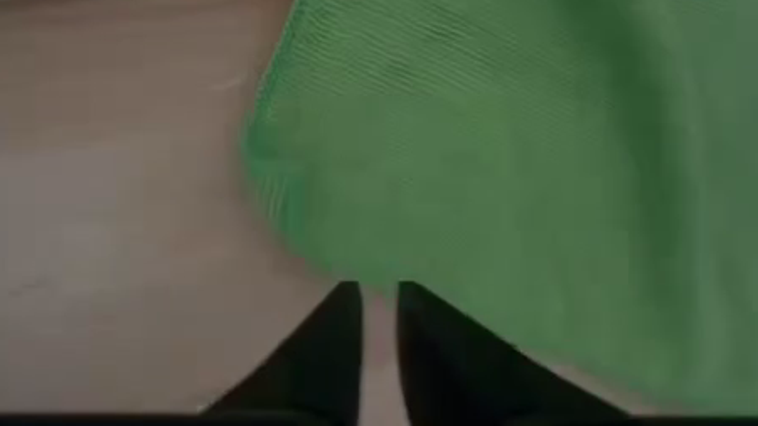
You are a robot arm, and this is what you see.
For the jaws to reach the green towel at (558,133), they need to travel 2.7 in right, 0.7 in up and 3.8 in forward.
